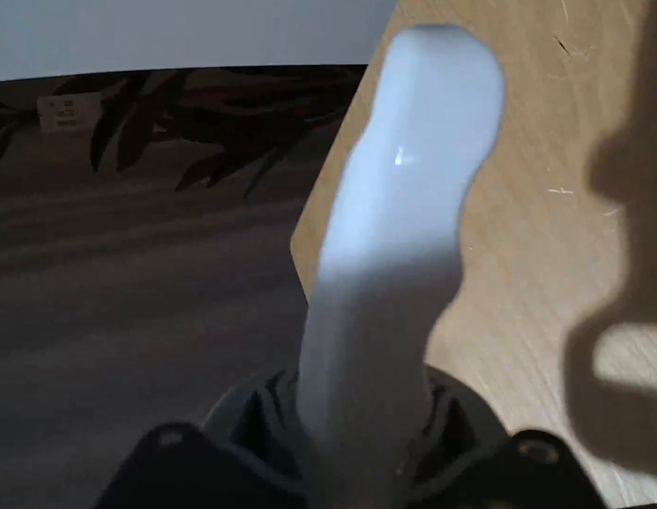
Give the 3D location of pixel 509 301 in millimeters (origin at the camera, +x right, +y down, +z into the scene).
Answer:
(98, 26, 242)

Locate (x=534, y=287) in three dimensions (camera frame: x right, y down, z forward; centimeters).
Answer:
(10.4, 1.7, 22.4)

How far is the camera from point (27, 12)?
0.41 m

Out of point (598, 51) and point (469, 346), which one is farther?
point (469, 346)

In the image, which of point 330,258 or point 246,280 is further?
point 246,280

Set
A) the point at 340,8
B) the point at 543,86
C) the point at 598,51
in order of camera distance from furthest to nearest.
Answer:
the point at 340,8, the point at 543,86, the point at 598,51

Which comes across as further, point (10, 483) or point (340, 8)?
point (10, 483)

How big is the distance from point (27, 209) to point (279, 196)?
2.042 ft

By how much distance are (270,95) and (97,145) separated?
39.6 cm

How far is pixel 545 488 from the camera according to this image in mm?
67

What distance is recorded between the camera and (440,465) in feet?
0.27

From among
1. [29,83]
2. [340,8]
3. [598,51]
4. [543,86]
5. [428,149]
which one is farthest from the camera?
[29,83]

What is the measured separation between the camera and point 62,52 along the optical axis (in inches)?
18.68

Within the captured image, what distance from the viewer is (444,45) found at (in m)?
0.08

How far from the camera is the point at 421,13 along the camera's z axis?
0.849 ft

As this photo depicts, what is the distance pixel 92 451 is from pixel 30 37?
80.9cm

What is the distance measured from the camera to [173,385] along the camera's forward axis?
1.01m

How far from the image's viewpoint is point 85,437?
0.92 metres

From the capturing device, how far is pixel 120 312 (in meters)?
1.03

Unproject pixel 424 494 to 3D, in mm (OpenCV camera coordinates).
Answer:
(15, 38, 70)

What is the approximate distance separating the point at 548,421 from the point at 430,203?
206 mm

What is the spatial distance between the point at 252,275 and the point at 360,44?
27.02 inches

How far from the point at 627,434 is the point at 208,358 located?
97.2cm
